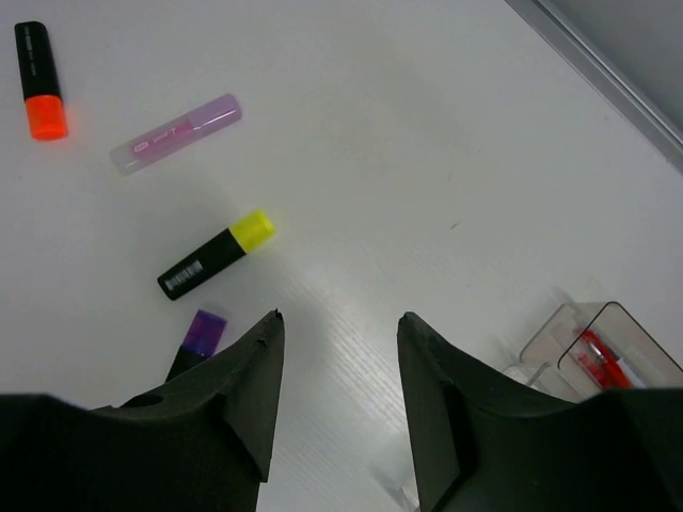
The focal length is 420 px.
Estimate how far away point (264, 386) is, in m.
0.109
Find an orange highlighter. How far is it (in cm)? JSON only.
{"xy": [41, 95], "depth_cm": 34.7}
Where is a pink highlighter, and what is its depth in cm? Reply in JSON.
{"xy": [147, 148], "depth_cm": 35.6}
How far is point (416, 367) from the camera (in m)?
0.113
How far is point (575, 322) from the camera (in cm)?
38.7
